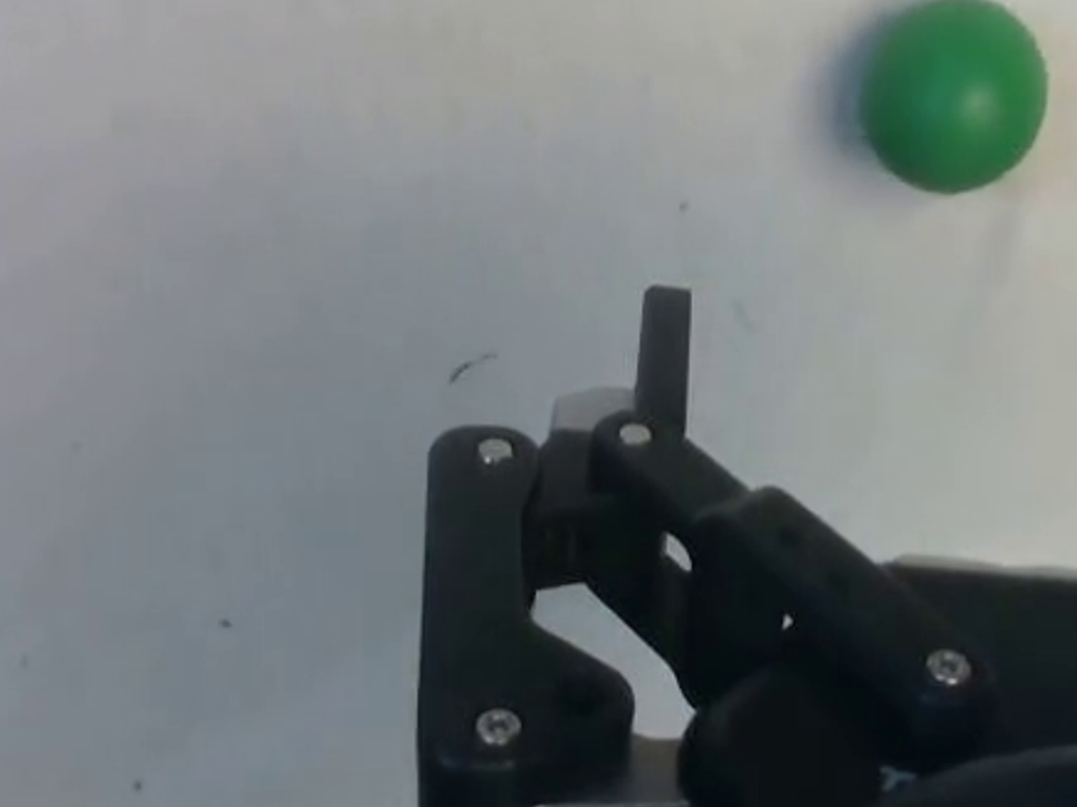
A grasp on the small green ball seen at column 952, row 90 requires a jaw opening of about 4.1 cm.
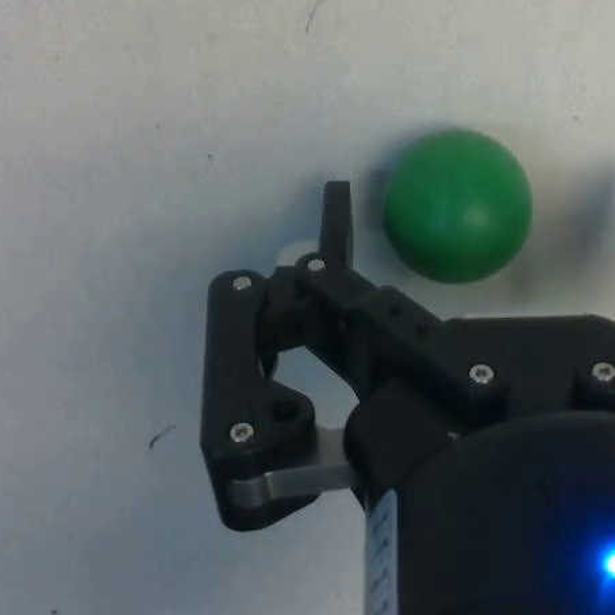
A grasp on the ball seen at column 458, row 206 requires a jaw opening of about 4.1 cm.
